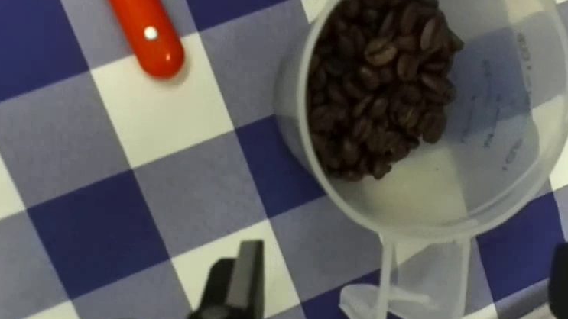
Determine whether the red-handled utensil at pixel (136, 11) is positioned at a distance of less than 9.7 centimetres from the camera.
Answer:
no
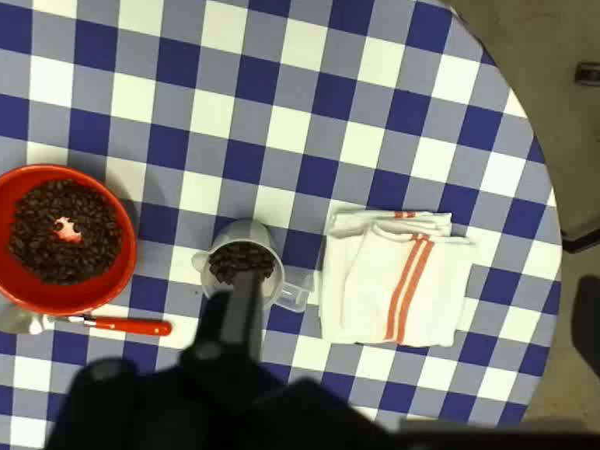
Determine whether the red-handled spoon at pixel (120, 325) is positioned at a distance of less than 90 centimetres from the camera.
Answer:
yes
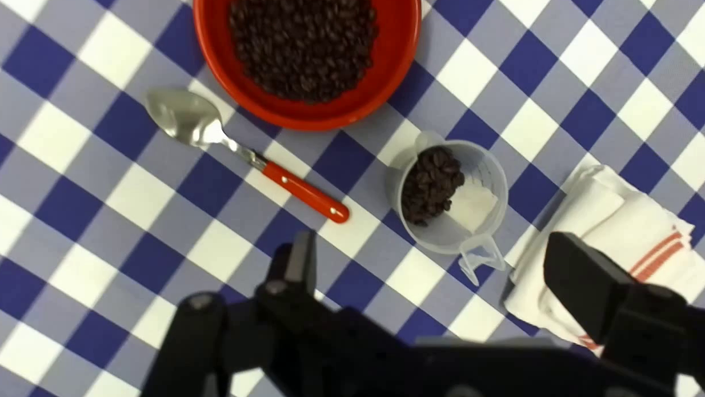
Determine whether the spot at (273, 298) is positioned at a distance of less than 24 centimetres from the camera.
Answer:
yes
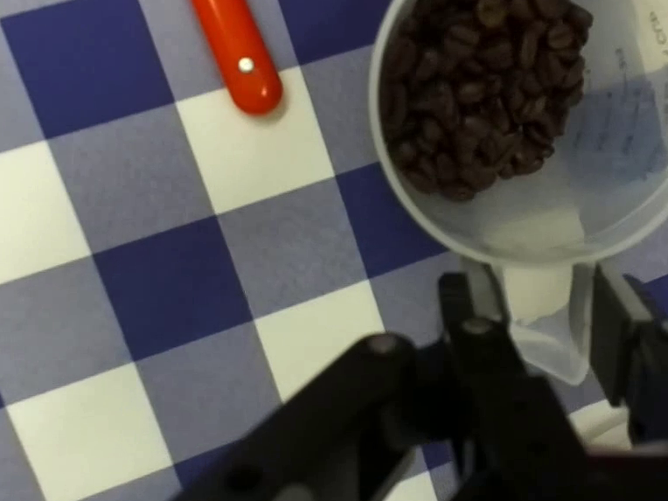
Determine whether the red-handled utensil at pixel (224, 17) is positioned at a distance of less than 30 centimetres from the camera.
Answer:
yes
